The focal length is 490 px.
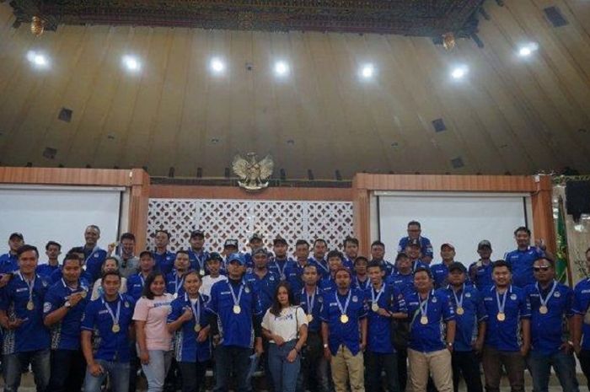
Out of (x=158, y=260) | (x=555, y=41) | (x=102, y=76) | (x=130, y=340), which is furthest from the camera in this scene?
(x=102, y=76)

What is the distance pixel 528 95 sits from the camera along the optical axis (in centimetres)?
761

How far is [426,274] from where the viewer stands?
4.09m

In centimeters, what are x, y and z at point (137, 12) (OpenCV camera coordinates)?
(-205, -239, 641)

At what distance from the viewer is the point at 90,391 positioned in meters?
3.45

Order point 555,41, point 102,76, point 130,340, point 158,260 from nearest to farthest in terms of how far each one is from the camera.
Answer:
1. point 130,340
2. point 158,260
3. point 555,41
4. point 102,76

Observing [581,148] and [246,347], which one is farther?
[581,148]

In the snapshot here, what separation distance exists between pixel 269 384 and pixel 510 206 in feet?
17.2

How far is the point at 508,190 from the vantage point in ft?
25.1

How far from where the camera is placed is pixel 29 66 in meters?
7.36

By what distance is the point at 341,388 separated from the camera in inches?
158

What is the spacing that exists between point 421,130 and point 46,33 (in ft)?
20.3

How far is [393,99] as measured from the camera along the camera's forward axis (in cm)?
830

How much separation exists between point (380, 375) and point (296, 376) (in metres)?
0.75

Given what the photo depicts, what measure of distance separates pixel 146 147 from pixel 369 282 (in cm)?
607

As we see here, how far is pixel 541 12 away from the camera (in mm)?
6105

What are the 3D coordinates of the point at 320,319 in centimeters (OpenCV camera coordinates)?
(22, 105, 418)

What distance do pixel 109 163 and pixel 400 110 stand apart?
215 inches

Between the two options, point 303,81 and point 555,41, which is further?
point 303,81

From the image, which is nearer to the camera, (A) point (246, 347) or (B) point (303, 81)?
(A) point (246, 347)

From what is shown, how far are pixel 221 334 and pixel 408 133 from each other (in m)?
6.17

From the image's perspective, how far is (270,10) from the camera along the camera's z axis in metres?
6.38

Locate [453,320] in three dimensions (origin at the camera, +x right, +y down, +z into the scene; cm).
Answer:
(127, 101, 397)
